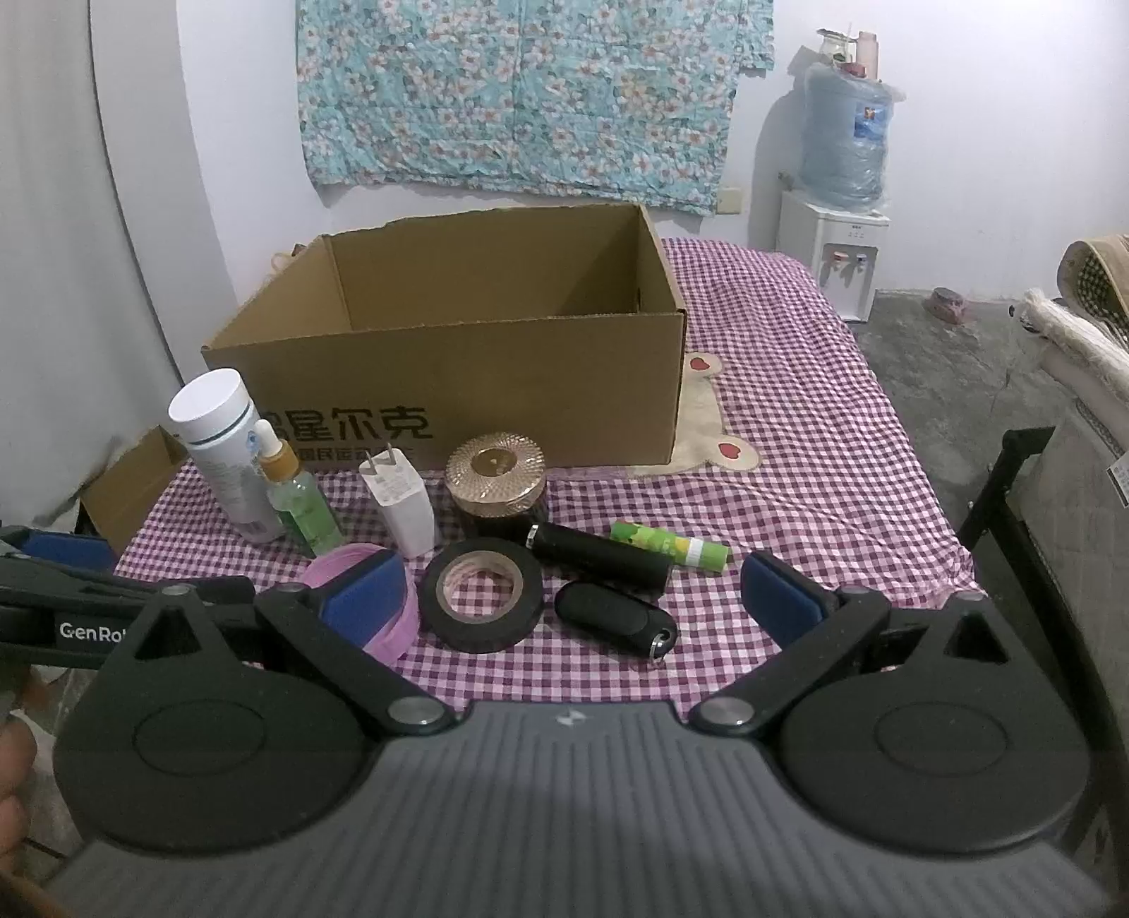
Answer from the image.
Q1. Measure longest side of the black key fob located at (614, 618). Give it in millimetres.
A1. 69 millimetres.

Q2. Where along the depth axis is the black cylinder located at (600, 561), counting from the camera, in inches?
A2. 11.2 inches.

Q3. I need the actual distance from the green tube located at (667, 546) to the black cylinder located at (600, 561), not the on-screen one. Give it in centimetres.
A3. 4.0 centimetres.

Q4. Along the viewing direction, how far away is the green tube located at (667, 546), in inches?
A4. 11.5 inches.

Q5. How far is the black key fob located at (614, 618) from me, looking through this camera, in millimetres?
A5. 262 millimetres.

